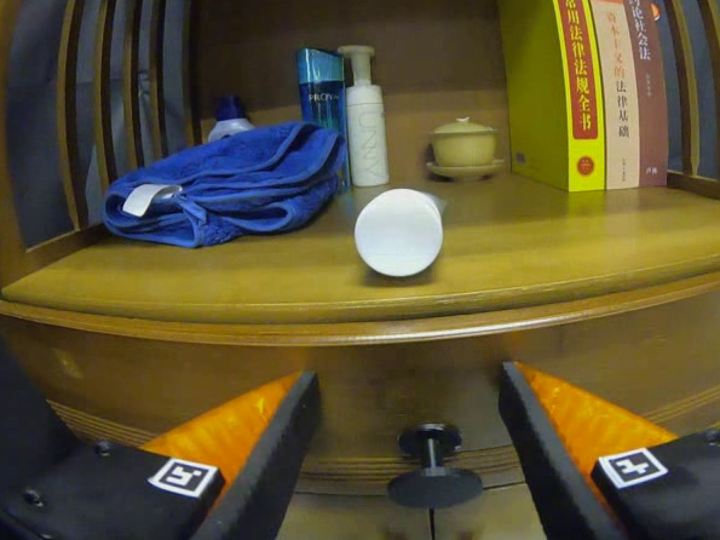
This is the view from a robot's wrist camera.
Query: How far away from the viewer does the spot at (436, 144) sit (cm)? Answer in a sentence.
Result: Looking through the camera, the spot at (436, 144) is about 38.9 cm away.
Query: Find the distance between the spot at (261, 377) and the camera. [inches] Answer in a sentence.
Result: From where the picture was taken, the spot at (261, 377) is about 5.8 in away.
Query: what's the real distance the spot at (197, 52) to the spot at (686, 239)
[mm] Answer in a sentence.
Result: The direct distance between the spot at (197, 52) and the spot at (686, 239) works out to 567 mm.
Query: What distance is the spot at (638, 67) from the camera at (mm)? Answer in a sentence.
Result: The spot at (638, 67) has a depth from the camera of 243 mm.
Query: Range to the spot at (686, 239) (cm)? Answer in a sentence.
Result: From where the picture was taken, the spot at (686, 239) is about 16.1 cm away.
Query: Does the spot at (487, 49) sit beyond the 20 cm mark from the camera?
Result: Yes
